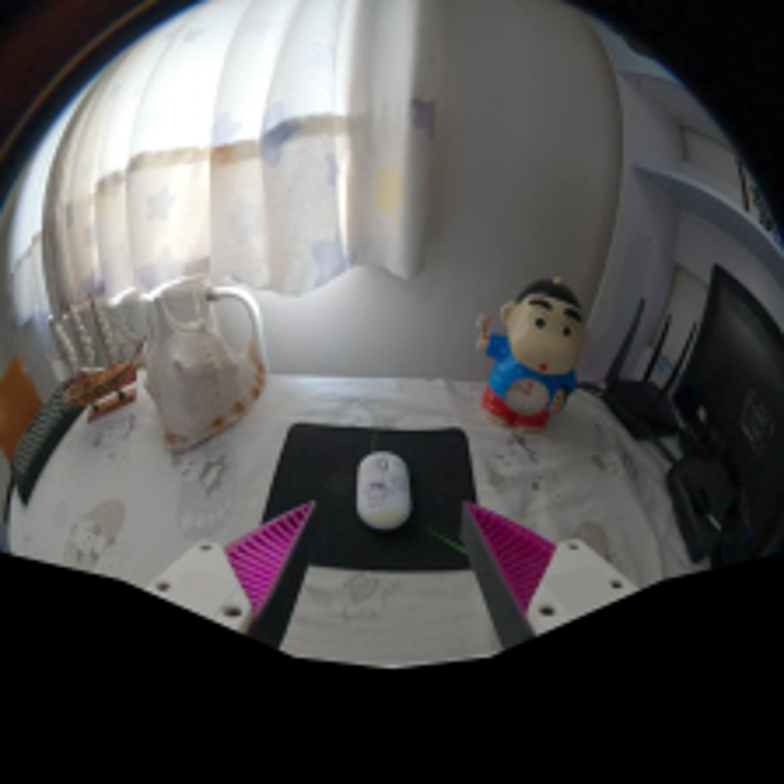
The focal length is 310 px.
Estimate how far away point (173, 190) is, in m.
0.42
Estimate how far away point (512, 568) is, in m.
0.09
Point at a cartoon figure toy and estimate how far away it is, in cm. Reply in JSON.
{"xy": [533, 379], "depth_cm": 39.2}
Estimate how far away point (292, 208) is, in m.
0.41
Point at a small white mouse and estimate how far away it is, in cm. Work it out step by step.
Location: (383, 477)
Endpoints: (358, 491), (407, 491)
Size in pixels = 407 − 358 = 49 px
Physical size ≈ 5.4 cm
Depth = focal length × physical size ÷ size in pixels = 310 × 5.4 ÷ 49 = 34.2 cm
